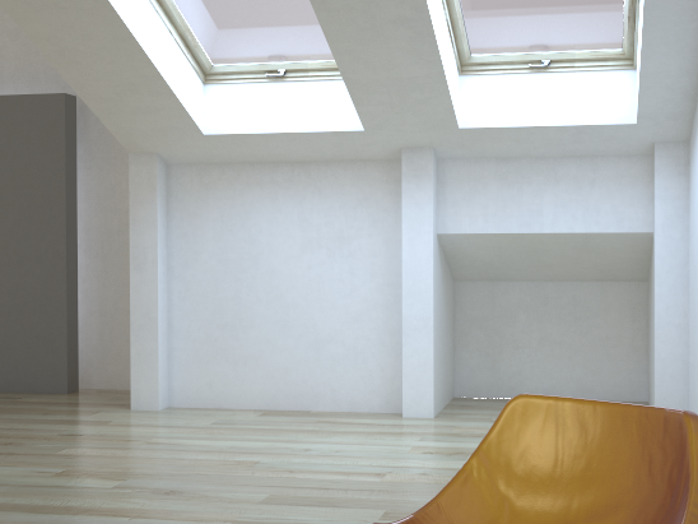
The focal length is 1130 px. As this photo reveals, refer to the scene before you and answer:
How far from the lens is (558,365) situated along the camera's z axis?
26.2ft

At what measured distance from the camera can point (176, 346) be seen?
7.72m

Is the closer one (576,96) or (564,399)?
(564,399)

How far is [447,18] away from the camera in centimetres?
630

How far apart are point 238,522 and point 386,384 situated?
3.01 meters

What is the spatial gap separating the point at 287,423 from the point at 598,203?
2381 mm

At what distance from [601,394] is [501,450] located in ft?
17.6

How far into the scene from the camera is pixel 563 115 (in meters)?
6.74

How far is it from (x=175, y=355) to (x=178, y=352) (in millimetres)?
33

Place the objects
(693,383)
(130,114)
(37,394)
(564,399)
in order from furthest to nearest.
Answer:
(37,394), (130,114), (693,383), (564,399)

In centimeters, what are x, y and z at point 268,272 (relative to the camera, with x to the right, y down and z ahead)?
(-54, 7, 757)

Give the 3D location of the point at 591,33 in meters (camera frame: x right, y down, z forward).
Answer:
(1.40, -1.31, 6.49)

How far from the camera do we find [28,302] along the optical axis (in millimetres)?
8537

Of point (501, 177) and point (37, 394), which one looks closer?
point (501, 177)

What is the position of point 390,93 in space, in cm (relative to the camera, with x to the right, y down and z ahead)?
(24, -97, 654)

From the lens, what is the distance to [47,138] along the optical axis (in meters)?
8.48

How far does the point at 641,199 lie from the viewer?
7.03 meters

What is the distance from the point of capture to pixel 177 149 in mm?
7481

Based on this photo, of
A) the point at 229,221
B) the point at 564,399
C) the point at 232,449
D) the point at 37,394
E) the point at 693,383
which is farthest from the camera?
the point at 37,394

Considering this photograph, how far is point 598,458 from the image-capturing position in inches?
105

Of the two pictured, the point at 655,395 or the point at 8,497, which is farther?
the point at 655,395

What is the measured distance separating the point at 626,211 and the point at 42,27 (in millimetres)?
3634

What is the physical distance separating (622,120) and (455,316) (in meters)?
2.10
